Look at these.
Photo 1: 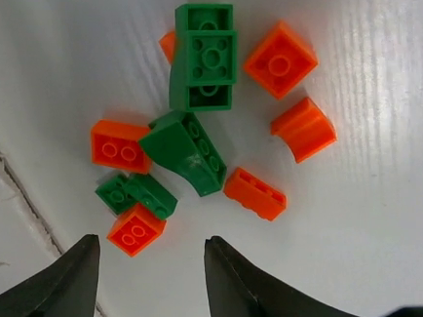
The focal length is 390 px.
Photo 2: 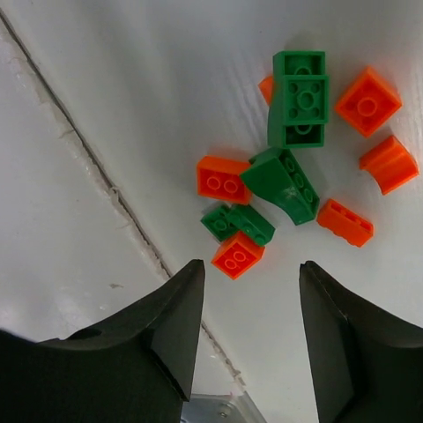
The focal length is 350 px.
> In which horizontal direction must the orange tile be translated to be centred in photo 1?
left
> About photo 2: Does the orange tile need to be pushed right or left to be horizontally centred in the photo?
left
